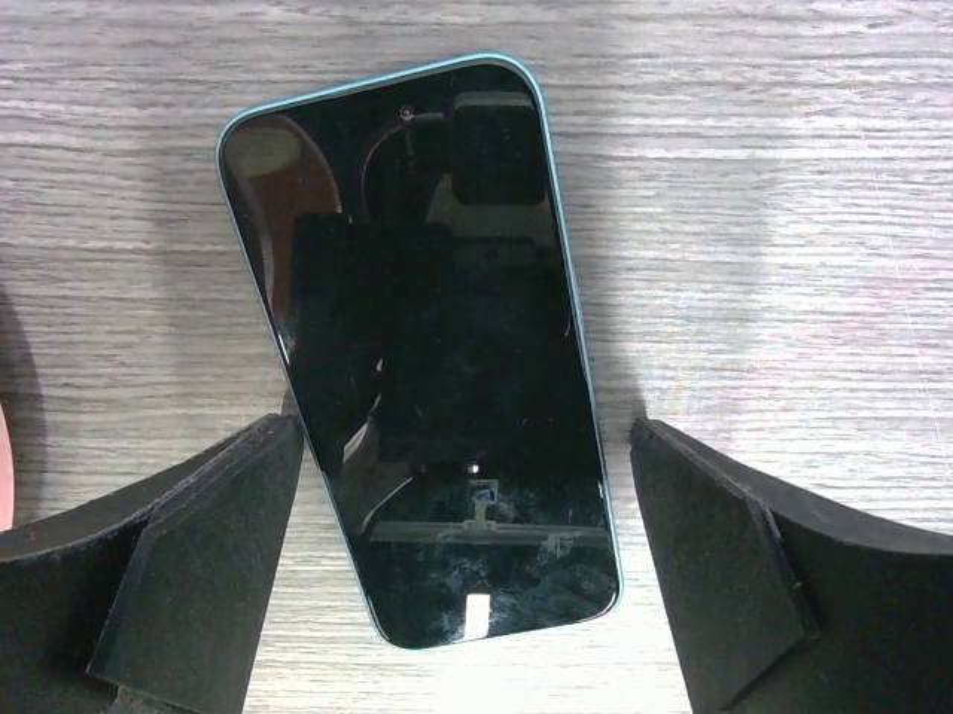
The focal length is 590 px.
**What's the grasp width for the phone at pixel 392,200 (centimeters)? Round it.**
Somewhere near 7 cm.

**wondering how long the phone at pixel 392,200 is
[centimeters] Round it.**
Around 14 cm, longest side.

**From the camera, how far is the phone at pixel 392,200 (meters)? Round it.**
I'd estimate 0.13 m.

